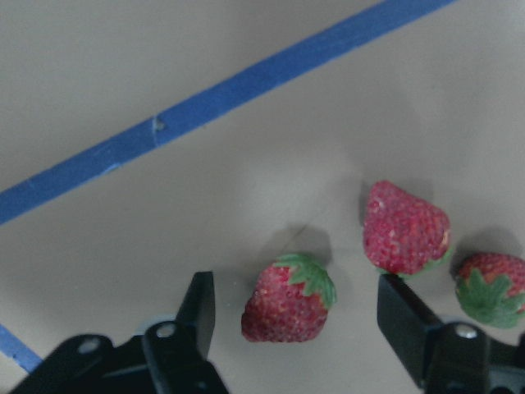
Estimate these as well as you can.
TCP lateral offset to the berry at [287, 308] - 0.4 cm left
